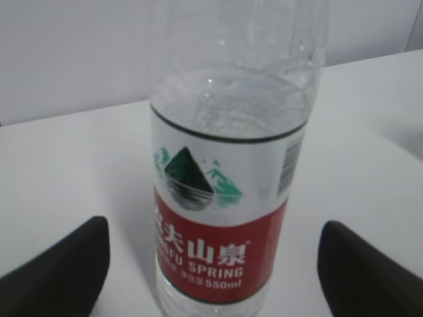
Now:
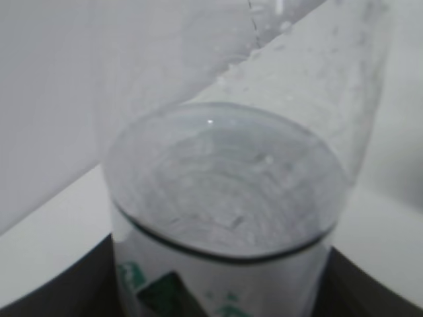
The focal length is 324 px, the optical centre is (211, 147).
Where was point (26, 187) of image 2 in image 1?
[46, 90]
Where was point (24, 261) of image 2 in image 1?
[19, 147]
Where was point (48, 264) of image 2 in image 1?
[42, 157]
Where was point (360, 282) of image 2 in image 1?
on the gripper
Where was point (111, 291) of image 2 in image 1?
on the gripper
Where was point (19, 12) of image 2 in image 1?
out of view
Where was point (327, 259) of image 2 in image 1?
on the gripper
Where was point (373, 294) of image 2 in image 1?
on the gripper
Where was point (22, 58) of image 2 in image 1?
out of view
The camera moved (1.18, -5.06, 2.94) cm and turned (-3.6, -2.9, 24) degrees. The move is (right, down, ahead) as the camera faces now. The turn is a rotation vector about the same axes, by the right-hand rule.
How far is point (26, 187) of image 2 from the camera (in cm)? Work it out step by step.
Match in image 1: (46, 90)
Lens distortion: small
With the camera's turn undone = (46, 90) rotated by (3.6, 2.9, -24) degrees = (52, 139)
Parallax in y = 139 - 187 = -48 px
Pixels from centre = 139 - 147 = -8 px
Depth = (focal length * move down - pixels from centre * move ahead) / parallax = (324 * (-5.06) - (-8) * 2.94) / (-48) = (-1639.44 - (-23.52)) / (-48) = -1615.92 / (-48) = 33.7 cm
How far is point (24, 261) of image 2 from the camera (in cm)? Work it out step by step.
Match in image 1: (19, 147)
Lens distortion: small
With the camera's turn undone = (19, 147) rotated by (3.6, 2.9, -24) degrees = (53, 200)
Parallax in y = 200 - 261 = -61 px
Pixels from centre = 200 - 147 = 53 px
Depth = (focal length * move down - pixels from centre * move ahead) / parallax = (324 * (-5.06) - 53 * 2.94) / (-61) = (-1639.44 - 155.82) / (-61) = -1795.26 / (-61) = 29.4 cm
